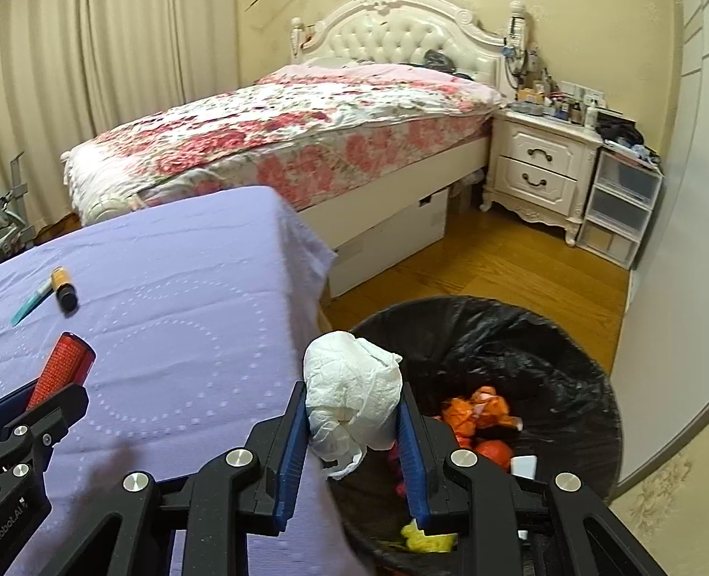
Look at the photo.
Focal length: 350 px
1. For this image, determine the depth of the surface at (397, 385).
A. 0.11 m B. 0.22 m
A.
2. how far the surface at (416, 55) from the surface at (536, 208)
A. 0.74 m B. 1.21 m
B.
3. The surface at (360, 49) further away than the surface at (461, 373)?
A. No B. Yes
B.
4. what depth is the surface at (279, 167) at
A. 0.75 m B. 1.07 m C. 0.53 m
A.
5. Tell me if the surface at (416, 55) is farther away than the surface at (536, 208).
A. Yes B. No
A.
